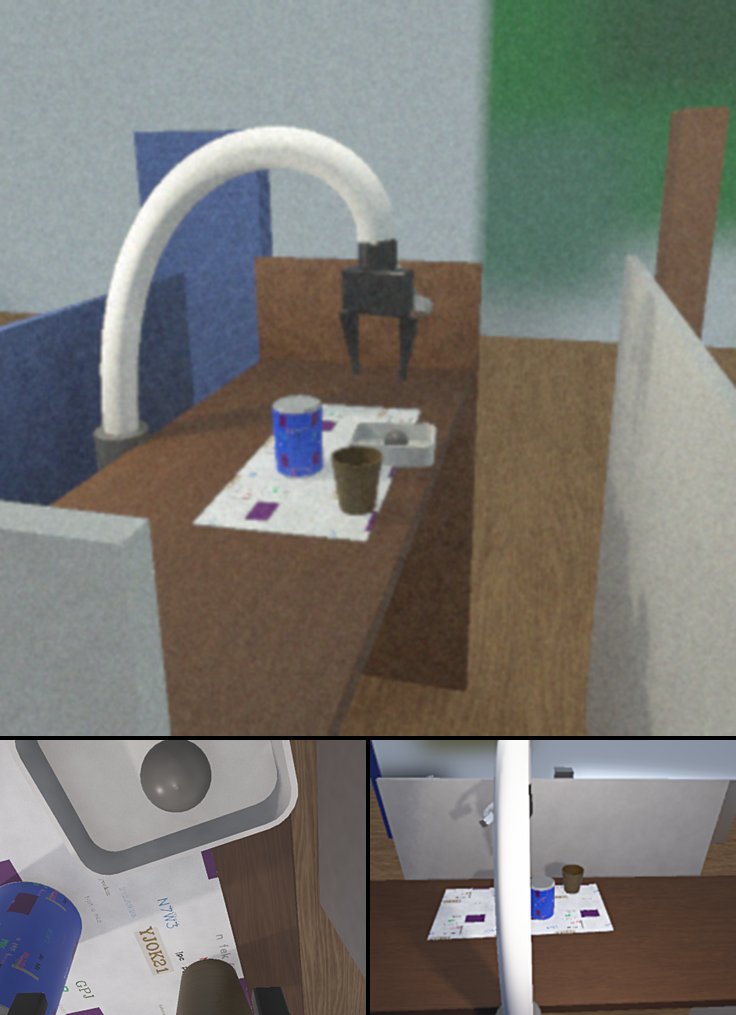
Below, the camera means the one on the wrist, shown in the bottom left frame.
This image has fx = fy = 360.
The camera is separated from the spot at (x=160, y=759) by 18.2 centimeters.
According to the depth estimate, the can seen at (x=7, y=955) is 19.8 centimeters from the camera.
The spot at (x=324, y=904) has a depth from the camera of 131.2 centimeters.
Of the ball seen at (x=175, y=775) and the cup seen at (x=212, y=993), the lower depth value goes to the ball.
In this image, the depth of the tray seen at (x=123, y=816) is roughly 23.3 centimeters.
